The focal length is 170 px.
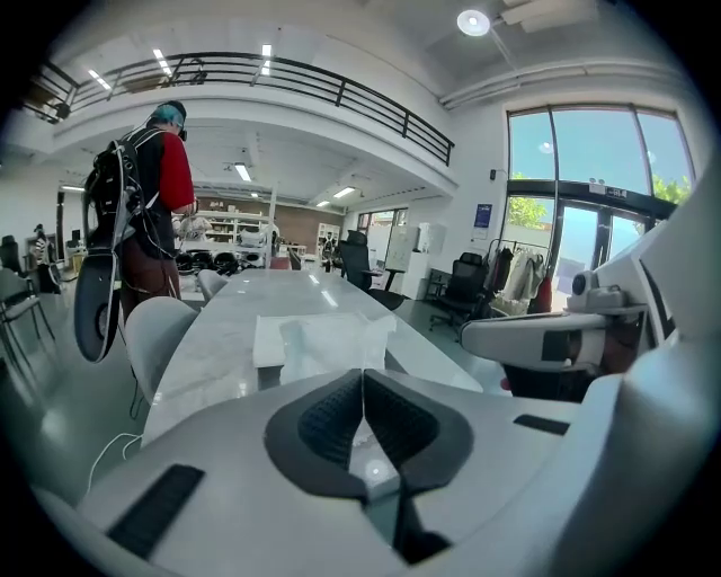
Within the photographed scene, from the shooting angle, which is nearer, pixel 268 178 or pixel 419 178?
pixel 419 178

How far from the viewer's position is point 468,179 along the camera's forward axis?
278.4 centimetres

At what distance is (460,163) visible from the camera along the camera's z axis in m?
2.86

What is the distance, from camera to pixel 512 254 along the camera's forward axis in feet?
7.07

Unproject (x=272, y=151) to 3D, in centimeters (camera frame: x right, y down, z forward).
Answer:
(-174.9, -269.6, 259.9)

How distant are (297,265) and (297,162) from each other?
2964 mm

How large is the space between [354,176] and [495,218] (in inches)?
124.03

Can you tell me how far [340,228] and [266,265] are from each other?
13.326ft

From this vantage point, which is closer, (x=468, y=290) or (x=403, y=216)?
(x=468, y=290)

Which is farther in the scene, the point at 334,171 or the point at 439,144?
the point at 334,171

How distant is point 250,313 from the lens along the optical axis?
0.48 meters

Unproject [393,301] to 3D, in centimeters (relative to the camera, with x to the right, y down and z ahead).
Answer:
(35.0, 14.6, 177.3)

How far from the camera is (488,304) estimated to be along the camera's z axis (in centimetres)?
235.5

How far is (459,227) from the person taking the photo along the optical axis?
3068 millimetres

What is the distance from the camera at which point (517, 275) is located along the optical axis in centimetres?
194.7

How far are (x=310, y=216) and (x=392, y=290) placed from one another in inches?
140.40

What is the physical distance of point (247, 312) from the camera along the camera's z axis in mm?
476
